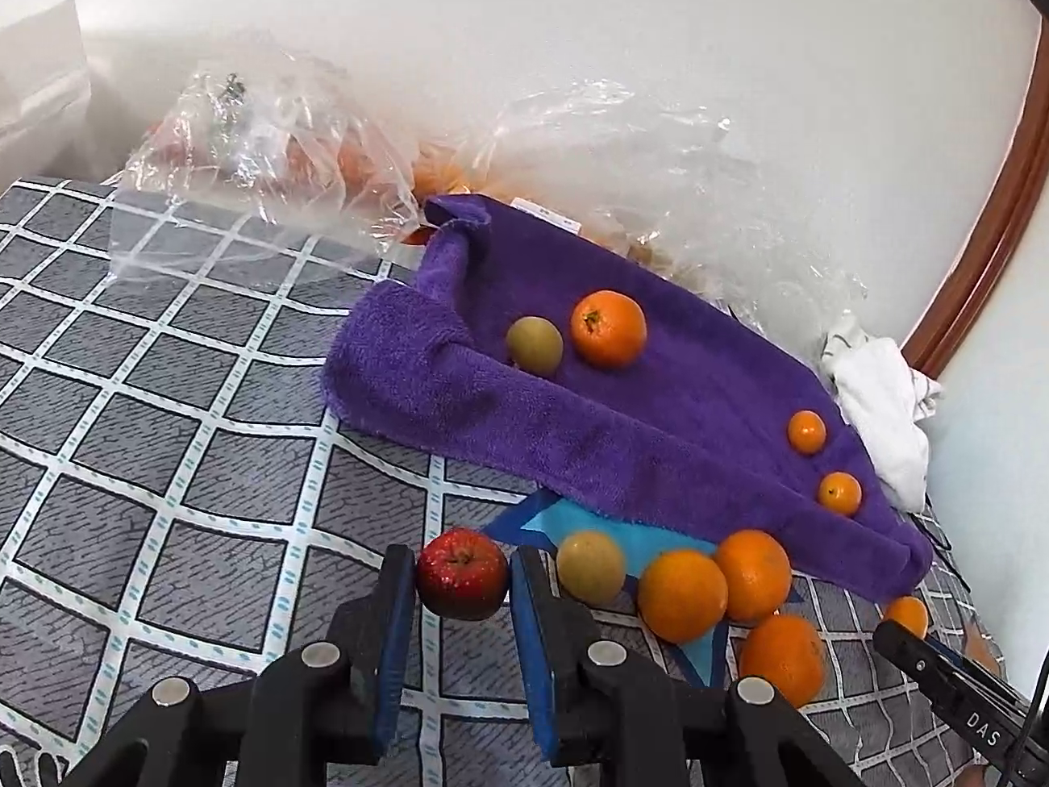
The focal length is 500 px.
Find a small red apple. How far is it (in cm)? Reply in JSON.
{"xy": [461, 574], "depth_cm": 10.8}
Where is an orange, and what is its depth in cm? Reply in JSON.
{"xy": [784, 651], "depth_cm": 14.1}
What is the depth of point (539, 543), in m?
0.168
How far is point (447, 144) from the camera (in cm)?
35.8
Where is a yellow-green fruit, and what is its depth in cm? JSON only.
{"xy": [591, 564], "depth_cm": 15.1}
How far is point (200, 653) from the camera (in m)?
0.102
